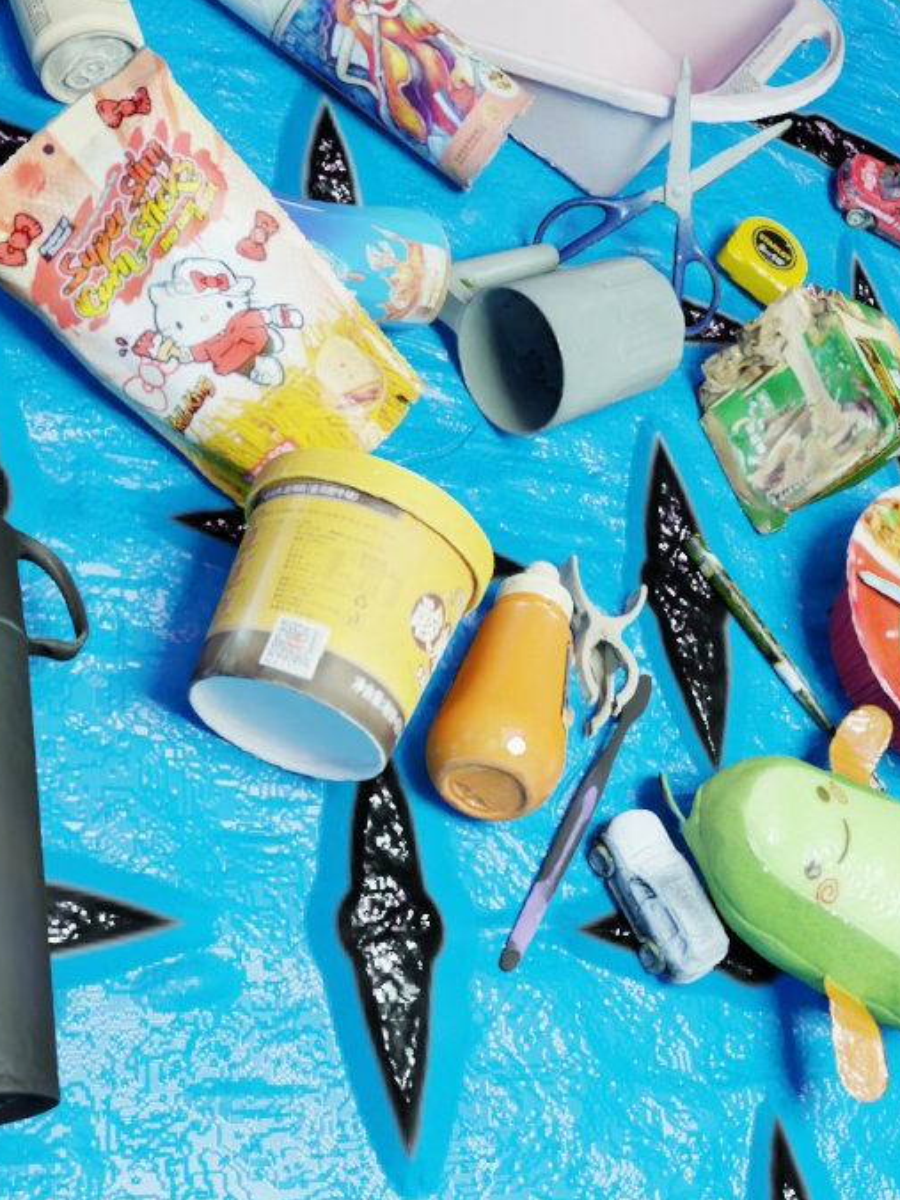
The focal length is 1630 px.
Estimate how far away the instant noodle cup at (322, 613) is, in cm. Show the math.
Endpoints: (400, 466), (267, 762)
Actual size ≈ 14.7 cm
Size in the image = sqrt((400 - 267)^2 + (762 - 466)^2) = 325 px
Depth = focal length * actual size / size in the image = 1630 * 14.7 / 325 = 73.7 cm
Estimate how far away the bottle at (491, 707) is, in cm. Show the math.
Endpoints: (559, 573), (448, 805)
Actual size ≈ 12.8 cm
Size in the image = sqrt((559 - 448)^2 + (805 - 573)^2) = 257 px
Depth = focal length * actual size / size in the image = 1630 * 12.8 / 257 = 81.2 cm
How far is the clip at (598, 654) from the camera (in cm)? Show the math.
Endpoints: (576, 553), (599, 730)
Actual size ≈ 9.4 cm
Size in the image = sqrt((599 - 576)^2 + (730 - 553)^2) = 178 px
Depth = focal length * actual size / size in the image = 1630 * 9.4 / 178 = 86.1 cm
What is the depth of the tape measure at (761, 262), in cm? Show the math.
Endpoints: (733, 229), (800, 285)
Actual size ≈ 5.8 cm
Size in the image = sqrt((800 - 733)^2 + (285 - 229)^2) = 87 px
Depth = focal length * actual size / size in the image = 1630 * 5.8 / 87 = 108.7 cm
